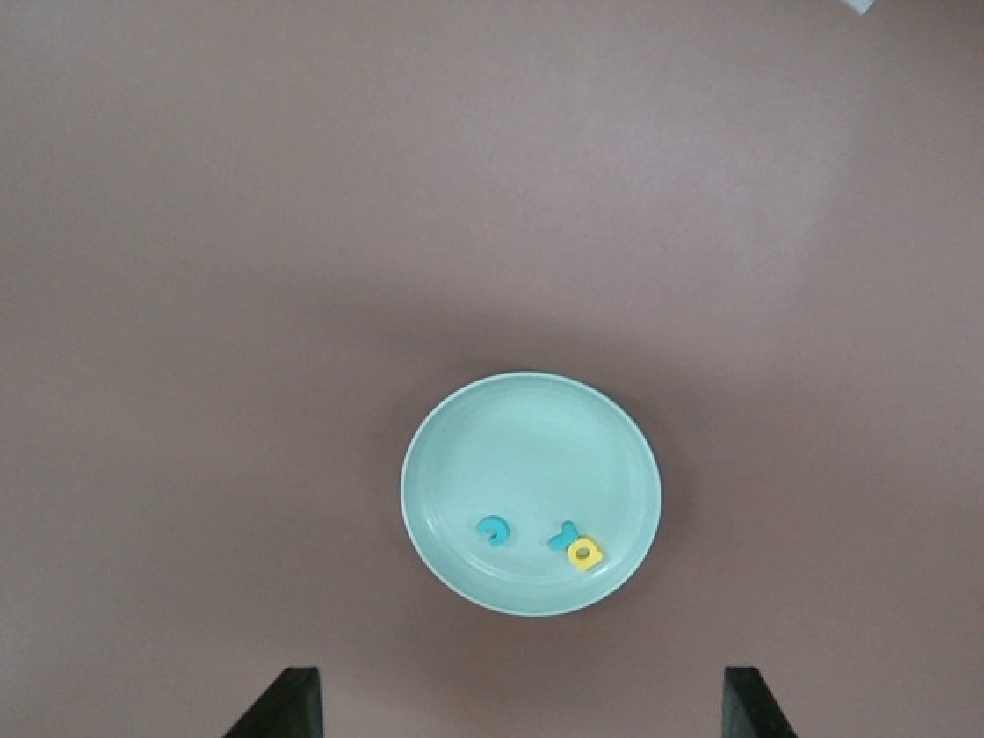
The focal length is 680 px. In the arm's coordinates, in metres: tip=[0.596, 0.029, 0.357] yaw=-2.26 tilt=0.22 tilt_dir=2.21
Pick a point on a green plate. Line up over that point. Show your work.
Green plate: at (528, 434)
Spot straight below the gripper: (578, 362)
Error right in the image ≈ -0.040 m
Error up in the image ≈ -0.055 m
Image right, in the arm's axes = (cos(yaw), sin(yaw)) = (cos(-2.26), sin(-2.26)) = (-0.636, -0.772)
Image up, in the arm's axes = (-sin(yaw), cos(yaw)) = (0.772, -0.636)
Move = error right × image right + error up × image up = -0.040 × (-0.636, -0.772) + (-0.055) × (0.772, -0.636) = (-0.017, 0.066) m
New position = tip + move = (0.596, 0.029) + (-0.017, 0.066) = (0.579, 0.095) m
Length of the move = √((-0.017)² + 0.066²) = 0.068 m
Lined up already (within 0.02 m)? 0.068 ≥ 0.02, so no
